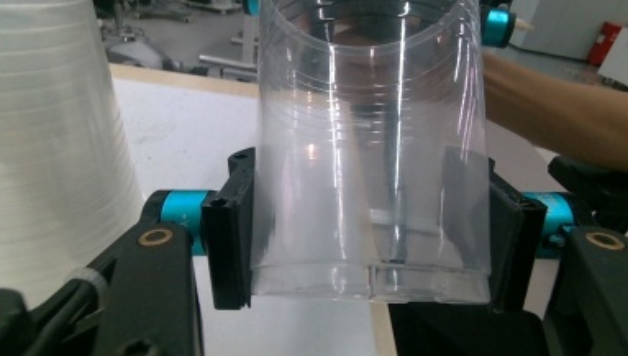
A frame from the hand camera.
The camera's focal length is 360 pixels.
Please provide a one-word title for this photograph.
Grasping

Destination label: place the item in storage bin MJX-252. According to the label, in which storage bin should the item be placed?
The item should be placed in storage bin MJX-252.

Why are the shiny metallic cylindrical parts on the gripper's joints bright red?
The shiny metallic parts on the gripper's joints are not red; they are blue.

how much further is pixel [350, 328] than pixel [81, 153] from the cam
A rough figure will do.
111 mm.

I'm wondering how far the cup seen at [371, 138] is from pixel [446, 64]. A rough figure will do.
25 mm.

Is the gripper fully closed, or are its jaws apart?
The gripper is partly open, with its jaws held apart by the object between them.

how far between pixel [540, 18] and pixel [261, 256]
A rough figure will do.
4885 mm.

